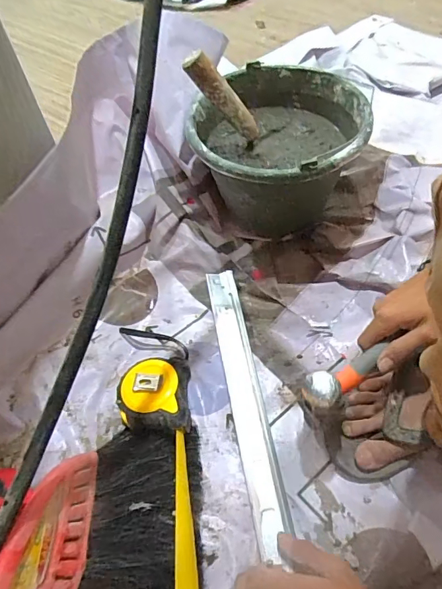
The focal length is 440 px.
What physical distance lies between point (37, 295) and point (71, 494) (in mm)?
257

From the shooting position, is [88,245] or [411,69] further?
[411,69]

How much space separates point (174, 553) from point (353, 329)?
0.345m

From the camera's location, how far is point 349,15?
1.041m

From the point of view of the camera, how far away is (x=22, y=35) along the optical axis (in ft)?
3.584

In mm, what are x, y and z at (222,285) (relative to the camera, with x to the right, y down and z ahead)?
(2, -12, 619)

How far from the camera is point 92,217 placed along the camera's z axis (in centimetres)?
64.3

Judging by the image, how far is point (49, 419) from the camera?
0.376 m

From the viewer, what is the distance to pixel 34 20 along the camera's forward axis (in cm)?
112.2

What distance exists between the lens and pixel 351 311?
59.7 cm

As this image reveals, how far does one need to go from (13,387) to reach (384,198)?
58.7cm

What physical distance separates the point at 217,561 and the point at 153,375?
211mm

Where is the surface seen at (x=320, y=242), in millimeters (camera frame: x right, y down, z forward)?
(148, -77, 648)

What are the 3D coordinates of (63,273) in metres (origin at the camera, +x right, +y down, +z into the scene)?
(-0.214, -0.029, 0.599)

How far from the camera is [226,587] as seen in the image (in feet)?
1.418

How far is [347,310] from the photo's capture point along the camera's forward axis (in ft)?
1.966

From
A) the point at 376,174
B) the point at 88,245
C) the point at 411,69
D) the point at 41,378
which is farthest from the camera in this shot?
the point at 411,69

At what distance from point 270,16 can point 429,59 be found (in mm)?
399

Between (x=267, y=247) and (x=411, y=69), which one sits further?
(x=411, y=69)

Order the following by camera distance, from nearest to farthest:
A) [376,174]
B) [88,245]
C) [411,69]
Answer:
[88,245] → [376,174] → [411,69]

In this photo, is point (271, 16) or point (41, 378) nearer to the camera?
point (41, 378)

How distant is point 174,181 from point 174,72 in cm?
15.4

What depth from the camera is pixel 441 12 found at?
3.362ft
